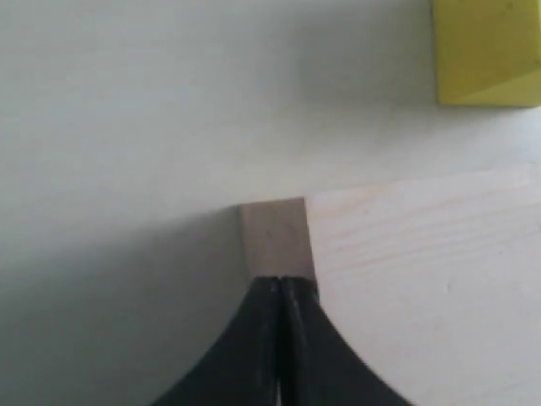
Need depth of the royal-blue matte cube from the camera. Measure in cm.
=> Not found
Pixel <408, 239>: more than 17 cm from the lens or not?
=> Nope
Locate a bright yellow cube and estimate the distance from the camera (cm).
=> <505, 38>, 17.2 cm
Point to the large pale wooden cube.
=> <444, 295>
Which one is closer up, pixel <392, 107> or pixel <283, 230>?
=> pixel <283, 230>
